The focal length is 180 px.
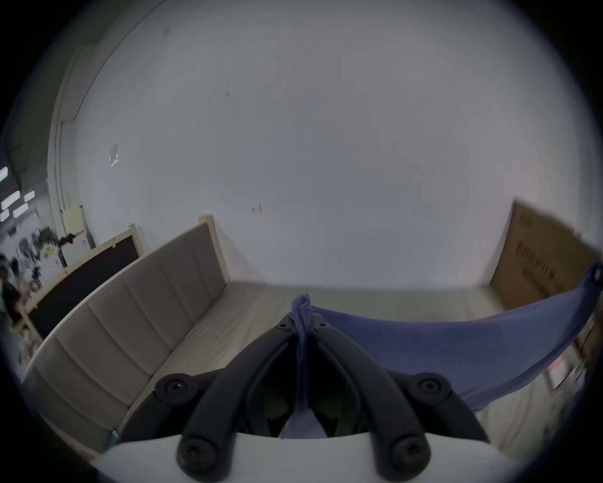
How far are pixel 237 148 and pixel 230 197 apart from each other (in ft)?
0.704

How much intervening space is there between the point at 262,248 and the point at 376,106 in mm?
754

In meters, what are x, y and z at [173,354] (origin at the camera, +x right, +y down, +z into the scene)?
(-0.477, 0.418, 0.464)

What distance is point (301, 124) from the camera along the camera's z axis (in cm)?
55.9

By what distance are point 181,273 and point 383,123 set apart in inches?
36.99

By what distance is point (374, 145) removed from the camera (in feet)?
1.748

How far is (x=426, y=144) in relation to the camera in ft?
1.561

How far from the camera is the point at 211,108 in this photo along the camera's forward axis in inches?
22.99

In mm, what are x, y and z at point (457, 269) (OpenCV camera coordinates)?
(741, 131, 634)

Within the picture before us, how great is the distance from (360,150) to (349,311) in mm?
604

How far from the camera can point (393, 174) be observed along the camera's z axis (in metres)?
0.558

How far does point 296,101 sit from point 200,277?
0.822m

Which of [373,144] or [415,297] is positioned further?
[415,297]

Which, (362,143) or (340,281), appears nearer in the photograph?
(362,143)

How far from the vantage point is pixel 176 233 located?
93.0cm

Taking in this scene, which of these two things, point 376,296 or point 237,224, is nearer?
point 376,296

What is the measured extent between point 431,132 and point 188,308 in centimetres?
117.0

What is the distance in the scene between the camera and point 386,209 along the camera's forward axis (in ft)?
2.030

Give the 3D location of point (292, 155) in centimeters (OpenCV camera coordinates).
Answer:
(-3.5, -32.3, 61.7)

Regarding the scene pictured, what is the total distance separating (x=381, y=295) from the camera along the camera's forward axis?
0.715m

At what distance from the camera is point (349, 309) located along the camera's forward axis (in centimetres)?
66.5
